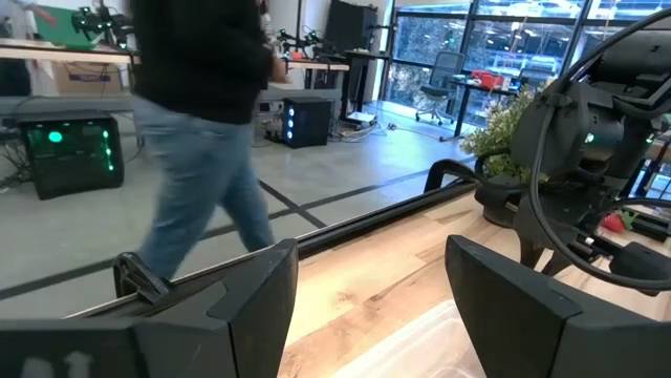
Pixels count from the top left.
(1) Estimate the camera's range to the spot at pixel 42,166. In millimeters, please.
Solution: Around 1950 millimeters.
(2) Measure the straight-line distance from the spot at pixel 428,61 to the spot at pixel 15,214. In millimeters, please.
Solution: Straight line: 4352 millimeters.
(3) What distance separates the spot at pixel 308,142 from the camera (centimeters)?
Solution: 353.8 centimeters.
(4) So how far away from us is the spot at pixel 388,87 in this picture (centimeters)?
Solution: Estimated at 485.7 centimeters.
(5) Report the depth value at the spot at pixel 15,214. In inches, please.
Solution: 72.2 inches.
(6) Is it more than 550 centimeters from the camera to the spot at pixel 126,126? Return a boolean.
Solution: False
